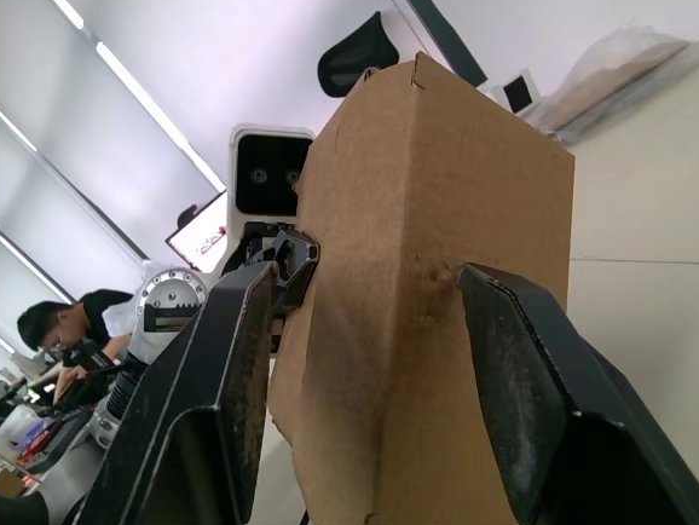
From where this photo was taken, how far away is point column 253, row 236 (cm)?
Its depth is about 21.2 cm.
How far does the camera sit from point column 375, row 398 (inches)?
3.6 in, roughly.
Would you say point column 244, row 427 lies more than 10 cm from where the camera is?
nope
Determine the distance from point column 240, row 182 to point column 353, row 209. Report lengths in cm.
12.2 cm
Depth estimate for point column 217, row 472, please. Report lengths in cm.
The depth is 6.2 cm.
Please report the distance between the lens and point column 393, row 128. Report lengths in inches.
4.1 in from the camera.
